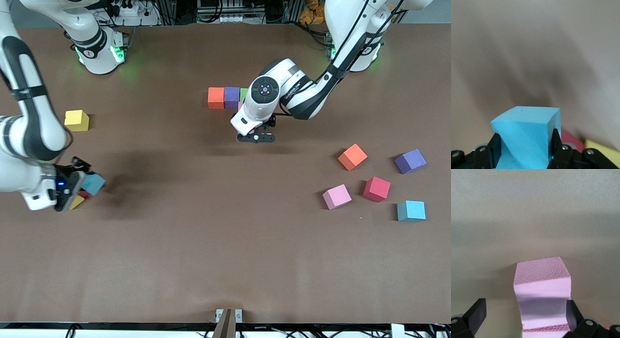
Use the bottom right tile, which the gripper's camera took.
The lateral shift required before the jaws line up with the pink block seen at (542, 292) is 2 centimeters to the right.
